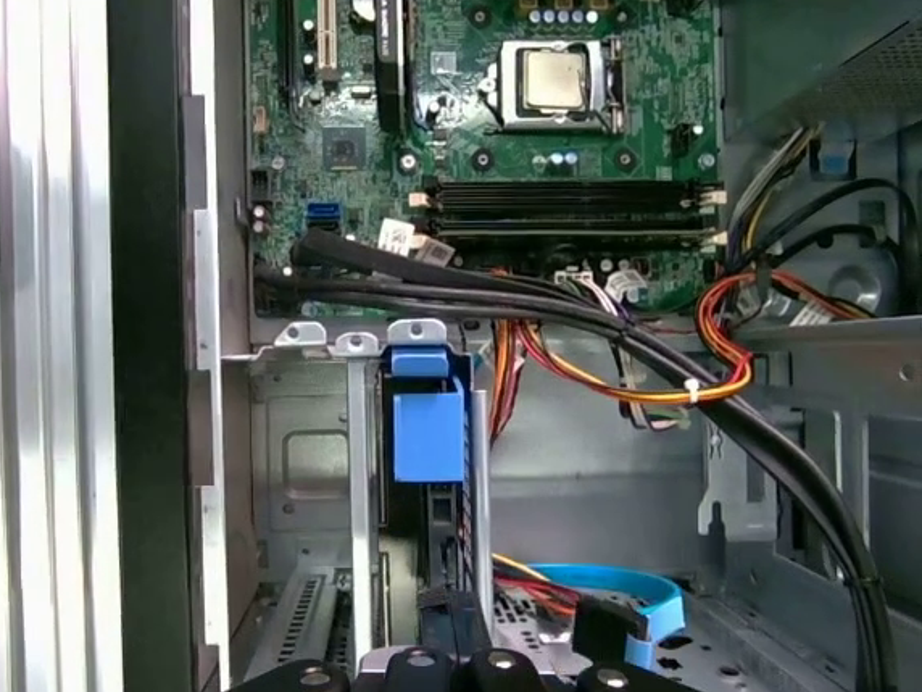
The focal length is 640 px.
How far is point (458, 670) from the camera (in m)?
0.12
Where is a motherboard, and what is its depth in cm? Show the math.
Location: (466, 118)
Edges: (252, 140), (716, 140)
Size in the image = 716 − 252 = 464 px
Actual size ≈ 24.2 cm
Depth = focal length × actual size / size in the image = 640 × 24.2 / 464 = 33.4 cm
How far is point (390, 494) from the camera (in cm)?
19.1
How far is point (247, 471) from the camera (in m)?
0.32
